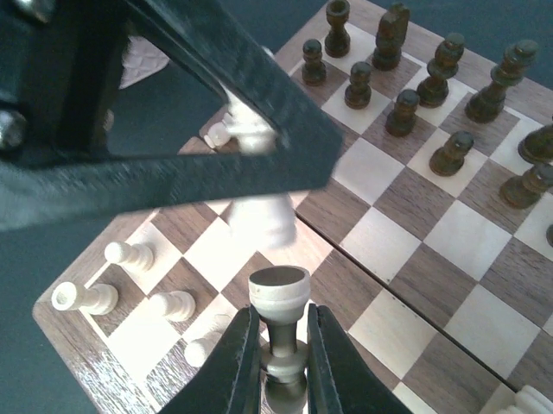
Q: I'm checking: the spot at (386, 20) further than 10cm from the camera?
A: yes
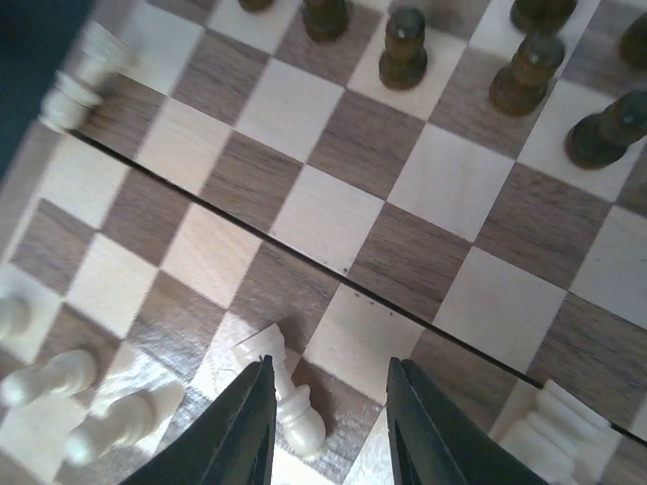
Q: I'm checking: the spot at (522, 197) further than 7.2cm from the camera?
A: yes
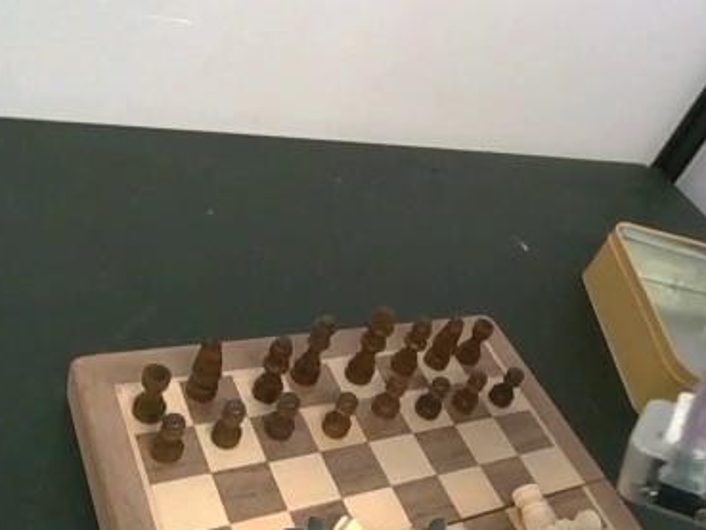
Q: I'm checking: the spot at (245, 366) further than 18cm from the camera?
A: yes
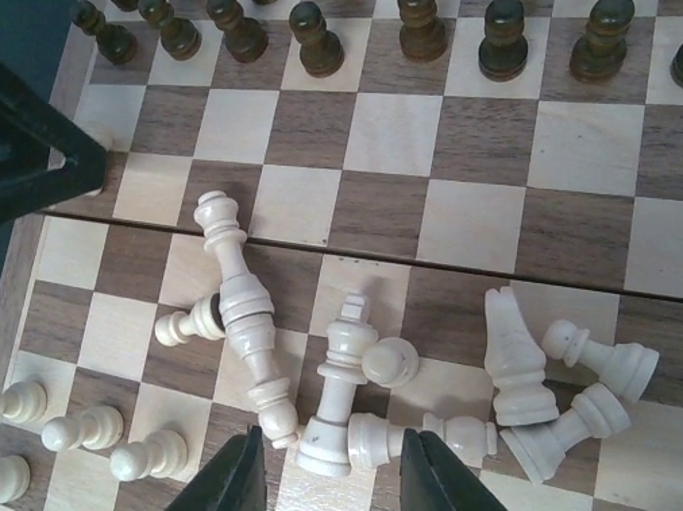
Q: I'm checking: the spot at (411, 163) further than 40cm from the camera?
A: no
